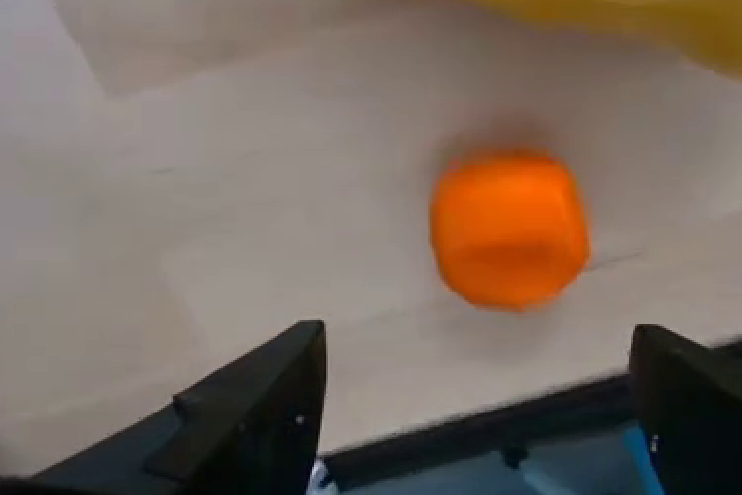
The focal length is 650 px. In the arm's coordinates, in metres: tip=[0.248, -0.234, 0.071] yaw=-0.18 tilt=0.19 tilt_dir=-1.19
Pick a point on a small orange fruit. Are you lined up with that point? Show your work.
Small orange fruit: pixel (510, 227)
Where the gripper would land: (442, 179)
Error right in the image ≈ 0.017 m
Error up in the image ≈ -0.007 m
Image right, in the arm's axes = (cos(yaw), sin(yaw)) = (cos(-0.18), sin(-0.18)) = (0.984, -0.179)
Image up, in the arm's axes = (-sin(yaw), cos(yaw)) = (0.179, 0.984)
Move = error right * image right + error up * image up = 0.017 * (0.984, -0.179) + (-0.007) * (0.179, 0.984) = (0.015, -0.010) m
New position = tip + move = (0.248, -0.234) + (0.015, -0.010) = (0.263, -0.244) m
Distance to move = sqrt(0.015^2 + (-0.010)^2) = 0.018 m
Lined up (within 0.02 m)? 0.018 < 0.02, so yes
